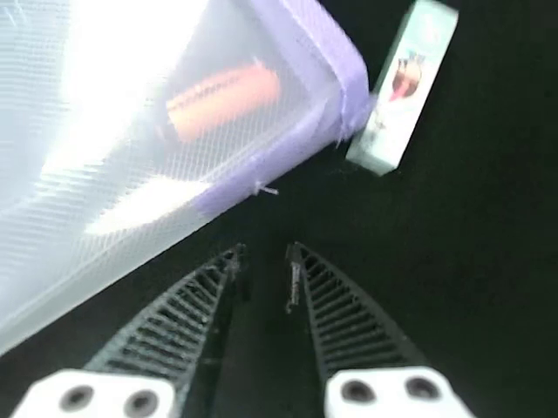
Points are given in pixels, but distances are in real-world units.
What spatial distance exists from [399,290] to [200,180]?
0.278ft

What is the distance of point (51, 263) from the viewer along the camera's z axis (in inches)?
5.59

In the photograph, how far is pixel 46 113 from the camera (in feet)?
0.480

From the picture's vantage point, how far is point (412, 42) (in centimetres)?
13.9

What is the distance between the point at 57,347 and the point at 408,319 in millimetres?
129

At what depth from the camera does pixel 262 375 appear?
0.144 metres

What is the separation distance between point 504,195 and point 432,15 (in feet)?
0.240

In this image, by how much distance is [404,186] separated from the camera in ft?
0.498

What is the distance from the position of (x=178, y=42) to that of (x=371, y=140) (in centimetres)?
8.2

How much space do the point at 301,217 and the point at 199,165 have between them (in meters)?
0.043

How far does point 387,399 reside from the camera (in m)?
0.072

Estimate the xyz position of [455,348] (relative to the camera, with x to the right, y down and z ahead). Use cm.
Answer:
(6.7, 5.4, 14.7)

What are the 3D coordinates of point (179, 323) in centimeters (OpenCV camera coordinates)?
(-2.4, 3.0, 9.9)

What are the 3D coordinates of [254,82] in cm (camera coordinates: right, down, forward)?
(-0.8, -4.6, 15.1)

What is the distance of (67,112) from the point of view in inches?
5.78

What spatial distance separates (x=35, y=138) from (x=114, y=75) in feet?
0.121

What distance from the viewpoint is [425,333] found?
5.78 inches

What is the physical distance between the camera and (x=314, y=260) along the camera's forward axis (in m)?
0.125
